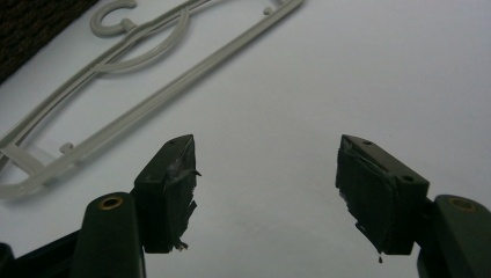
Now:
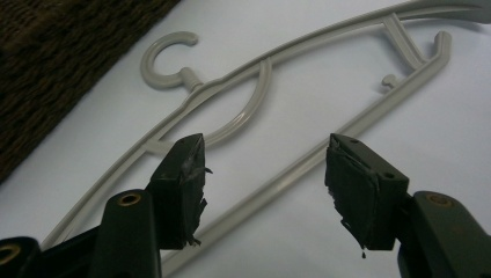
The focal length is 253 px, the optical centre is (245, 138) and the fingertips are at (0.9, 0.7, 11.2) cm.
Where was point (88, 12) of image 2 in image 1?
out of view
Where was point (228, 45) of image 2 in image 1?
[159, 5]
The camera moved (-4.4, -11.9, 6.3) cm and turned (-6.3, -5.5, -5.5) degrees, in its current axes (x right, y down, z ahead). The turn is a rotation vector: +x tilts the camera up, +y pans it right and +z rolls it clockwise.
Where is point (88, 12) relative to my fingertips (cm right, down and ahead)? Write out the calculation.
In image 1: out of view, so can't triangulate
Depth by eye ≈ 19.8 cm
Right of the camera ≈ -12.4 cm
Down from the camera ≈ -10.0 cm
Offset = (right, down, depth) − fingertips = (-12.4, -10.0, 19.8) − (0.9, 0.7, 11.2) = (-13.3, -10.7, 8.6) cm
Between the fingers? no
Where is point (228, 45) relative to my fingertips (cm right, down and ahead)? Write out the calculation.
In image 1: (159, 5)
Lens distortion: small
With the camera's turn undone = (159, 5) rotated by (6.3, 5.5, 5.5) degrees = (195, -36)
Shift in y = -36 − 45 = -81 px
Pixels from centre = -36 − 138 = -174 px
Depth = (focal length × move down − pixels from centre × move ahead) / shift = (253 × (-11.9) − (-174) × 6.3) / (-81) = (-3010.7 − (-1096.2)) / (-81) = -1914.5 / (-81) = 23.6 cm
Right of the camera = (x − centre x) × depth / focal length = (228 − 245) × 23.6 / 253 = -1.6 cm
Down from the camera = (y − centre y) × depth / focal length = (45 − 138) × 23.6 / 253 = -8.7 cm
Offset = (right, down, depth) − fingertips = (-1.6, -8.7, 23.6) − (0.9, 0.7, 11.2) = (-2.5, -9.4, 12.4) cm
Between the fingers? no
